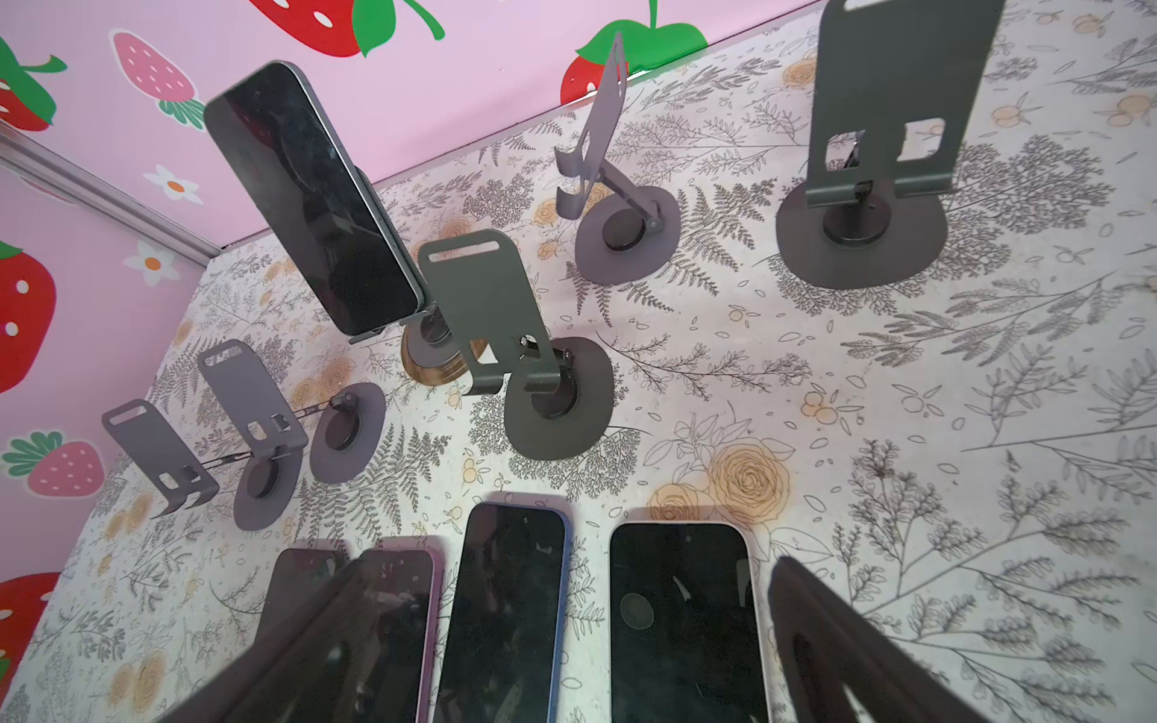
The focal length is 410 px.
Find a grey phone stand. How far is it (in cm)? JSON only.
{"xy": [862, 224], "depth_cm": 23.4}
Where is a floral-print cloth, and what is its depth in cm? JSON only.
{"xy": [913, 430], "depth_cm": 19.2}
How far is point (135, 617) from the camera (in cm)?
37.3
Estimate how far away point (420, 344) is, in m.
0.342
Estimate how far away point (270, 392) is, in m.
0.280
